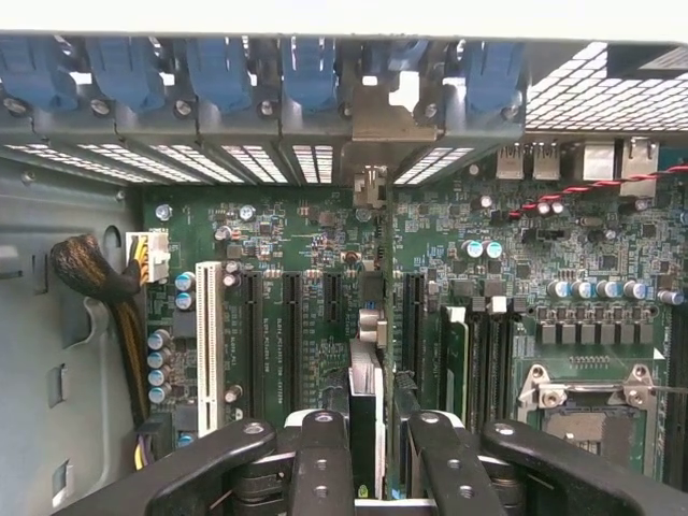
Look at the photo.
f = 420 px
point (575, 273) vs point (361, 29) farther: point (575, 273)
distance camera to point (94, 294): 5.9 inches
point (490, 225) ↔ point (677, 274) distance: 4.1 inches
point (677, 274) depth: 8.7 inches
direct distance point (230, 403)–point (361, 29): 7.7 inches
point (259, 347) depth: 8.4 inches
point (230, 403) depth from viewpoint: 8.5 inches
